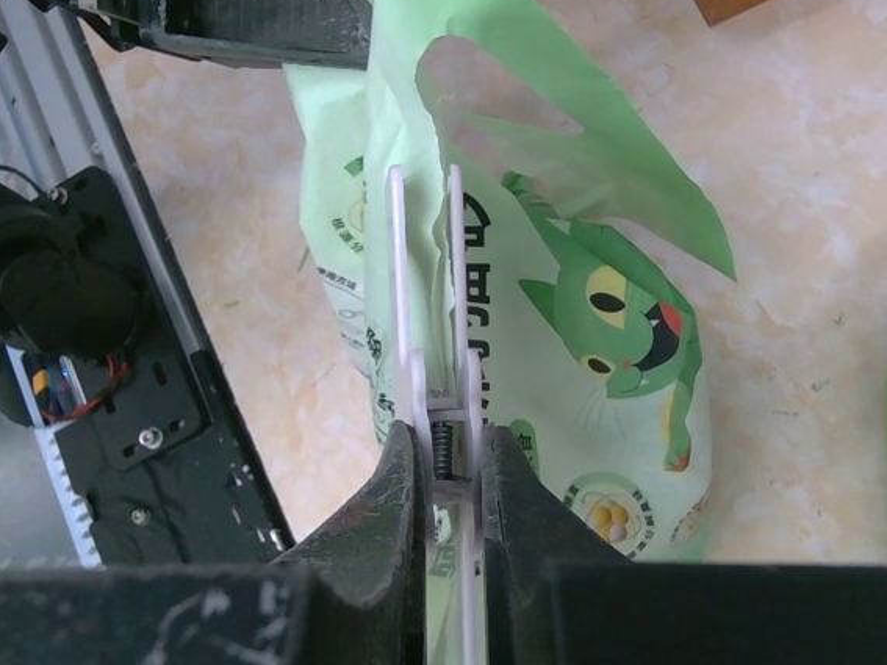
[request] The bag at column 456, row 19 closer than 0.06 m to the fingertips?
(A) No (B) Yes
[reply] A
